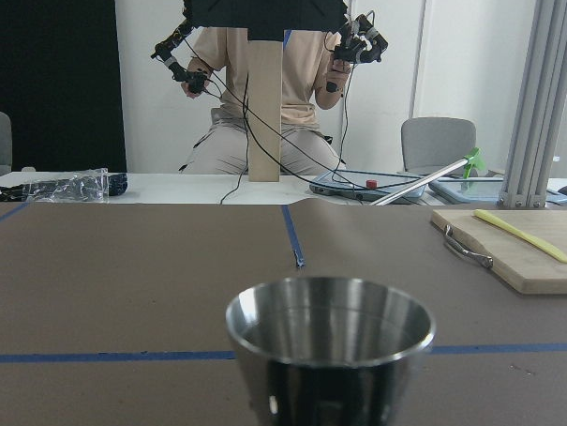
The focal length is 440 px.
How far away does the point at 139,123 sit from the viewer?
8.021 feet

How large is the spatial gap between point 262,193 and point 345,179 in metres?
0.240

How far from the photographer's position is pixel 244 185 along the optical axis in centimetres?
125.6

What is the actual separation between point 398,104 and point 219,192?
5.846 feet

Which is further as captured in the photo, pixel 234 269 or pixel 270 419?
pixel 234 269

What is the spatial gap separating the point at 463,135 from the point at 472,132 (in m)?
0.072

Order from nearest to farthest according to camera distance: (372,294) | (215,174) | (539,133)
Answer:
(372,294)
(539,133)
(215,174)

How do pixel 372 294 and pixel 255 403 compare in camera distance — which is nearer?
pixel 255 403

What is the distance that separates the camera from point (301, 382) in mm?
182

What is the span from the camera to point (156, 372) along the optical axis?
30.5 centimetres

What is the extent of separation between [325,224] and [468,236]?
18.7 centimetres

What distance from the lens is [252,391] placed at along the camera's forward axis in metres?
0.205

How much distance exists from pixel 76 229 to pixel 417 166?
6.338 feet

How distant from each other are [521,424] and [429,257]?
0.262 meters

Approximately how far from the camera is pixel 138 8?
2.280 meters

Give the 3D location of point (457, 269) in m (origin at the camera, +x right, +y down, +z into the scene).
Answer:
(0.194, 0.063, 0.484)

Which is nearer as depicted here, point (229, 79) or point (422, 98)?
point (229, 79)

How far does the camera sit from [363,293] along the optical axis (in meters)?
0.269

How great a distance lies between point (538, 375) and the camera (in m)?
0.311

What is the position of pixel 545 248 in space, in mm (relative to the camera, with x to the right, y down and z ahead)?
(301, 40, 498)

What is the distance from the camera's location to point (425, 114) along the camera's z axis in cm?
264.2

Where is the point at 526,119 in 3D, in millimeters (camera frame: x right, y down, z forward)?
(373, -143, 669)

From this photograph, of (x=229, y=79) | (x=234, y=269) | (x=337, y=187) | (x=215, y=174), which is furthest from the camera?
(x=229, y=79)
